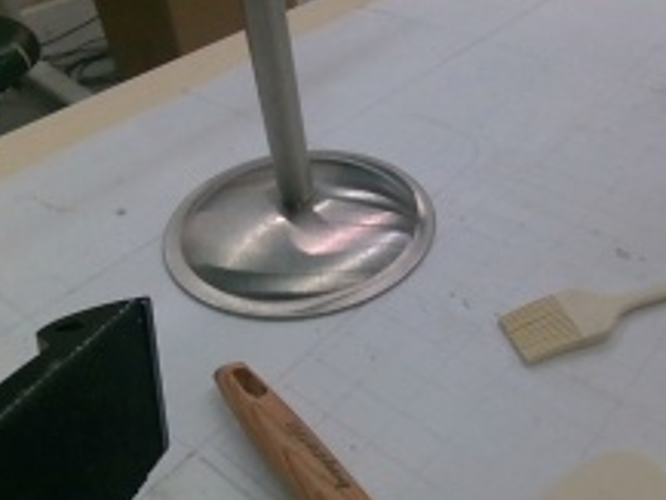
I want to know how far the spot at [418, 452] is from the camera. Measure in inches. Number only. 10.2
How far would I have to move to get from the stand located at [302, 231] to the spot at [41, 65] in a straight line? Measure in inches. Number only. 73.1
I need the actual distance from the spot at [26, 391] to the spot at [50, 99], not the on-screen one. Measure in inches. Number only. 77.5
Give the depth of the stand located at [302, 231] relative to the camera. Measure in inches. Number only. 14.4
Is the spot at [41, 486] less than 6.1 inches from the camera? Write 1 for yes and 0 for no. 1
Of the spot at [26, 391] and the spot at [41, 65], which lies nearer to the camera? spot at [26, 391]
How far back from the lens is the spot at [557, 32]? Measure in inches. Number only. 21.7
